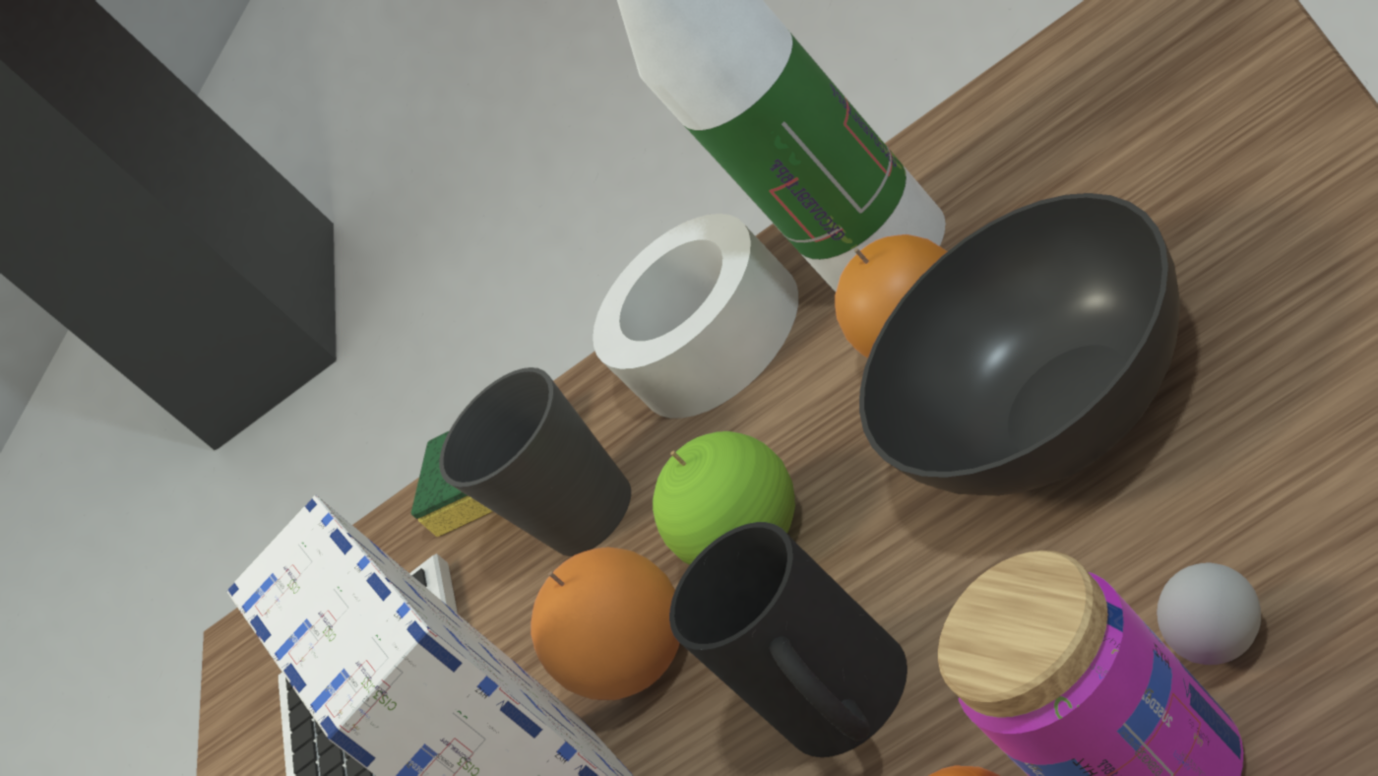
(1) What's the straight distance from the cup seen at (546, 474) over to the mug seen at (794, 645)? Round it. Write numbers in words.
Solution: Twenty-eight centimetres
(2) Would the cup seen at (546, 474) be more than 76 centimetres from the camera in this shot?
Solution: Yes
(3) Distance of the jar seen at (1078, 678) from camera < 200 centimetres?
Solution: Yes
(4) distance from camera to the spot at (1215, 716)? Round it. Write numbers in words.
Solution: Ninety-four centimetres
